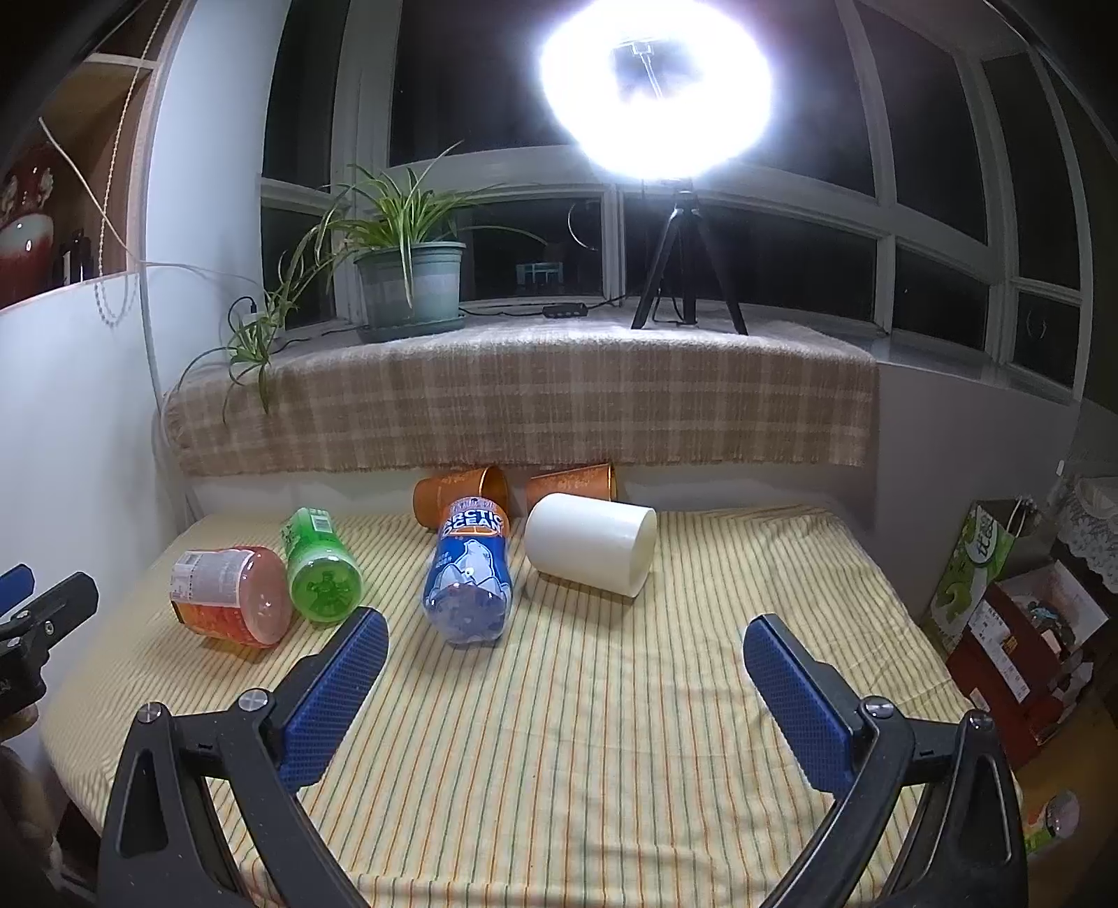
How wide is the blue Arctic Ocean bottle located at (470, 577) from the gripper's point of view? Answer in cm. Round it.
6 centimetres
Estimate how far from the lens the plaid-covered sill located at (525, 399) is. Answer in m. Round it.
0.42 metres
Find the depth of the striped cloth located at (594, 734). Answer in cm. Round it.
24 centimetres
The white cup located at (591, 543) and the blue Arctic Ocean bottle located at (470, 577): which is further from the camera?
The white cup
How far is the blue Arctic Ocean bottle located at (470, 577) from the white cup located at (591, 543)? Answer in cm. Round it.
10 centimetres
